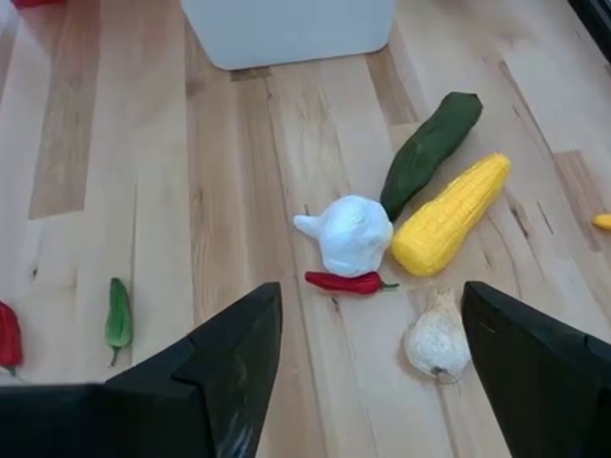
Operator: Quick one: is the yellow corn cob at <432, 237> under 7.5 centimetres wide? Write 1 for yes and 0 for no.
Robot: 1
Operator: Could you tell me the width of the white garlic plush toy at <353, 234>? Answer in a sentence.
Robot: Measured across, the white garlic plush toy at <353, 234> comes to 5.2 centimetres.
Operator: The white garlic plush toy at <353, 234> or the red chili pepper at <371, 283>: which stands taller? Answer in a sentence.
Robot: The one that's taller is the white garlic plush toy.
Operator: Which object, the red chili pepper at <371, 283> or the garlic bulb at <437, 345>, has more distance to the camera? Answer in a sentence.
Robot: Of the two, the red chili pepper at <371, 283> and the garlic bulb at <437, 345>, the farther is the red chili pepper.
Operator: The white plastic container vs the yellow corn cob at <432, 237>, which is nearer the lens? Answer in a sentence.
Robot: Between the white plastic container and the yellow corn cob at <432, 237>, the one that comes first in depth is the yellow corn cob.
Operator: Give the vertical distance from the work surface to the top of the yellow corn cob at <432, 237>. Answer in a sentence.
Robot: Measured up from the work surface, the highest point of the yellow corn cob at <432, 237> is at 3.4 centimetres.
